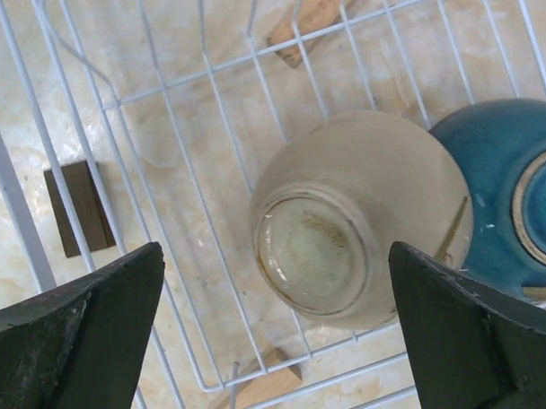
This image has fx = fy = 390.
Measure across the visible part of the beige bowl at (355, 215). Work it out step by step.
True size ≈ 10.3 cm
Opposite edges: (269, 286), (444, 150)
Apparent size = √((444 − 269)² + (286 − 150)²) = 222 px
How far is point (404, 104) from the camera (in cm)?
26.9
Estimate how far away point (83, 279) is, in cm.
10.5
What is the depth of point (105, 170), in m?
0.265
